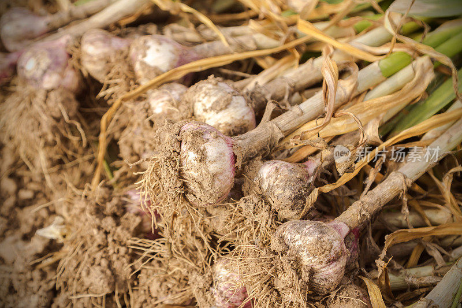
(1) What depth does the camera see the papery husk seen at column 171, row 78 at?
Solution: 326 millimeters
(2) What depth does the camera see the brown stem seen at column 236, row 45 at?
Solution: 357 millimeters
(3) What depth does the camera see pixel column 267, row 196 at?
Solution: 263 millimeters
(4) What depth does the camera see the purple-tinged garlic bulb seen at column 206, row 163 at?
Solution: 244 millimeters
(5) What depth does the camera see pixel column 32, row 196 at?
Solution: 345 millimeters
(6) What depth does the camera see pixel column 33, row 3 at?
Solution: 402 millimeters
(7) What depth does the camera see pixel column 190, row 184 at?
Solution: 250 millimeters
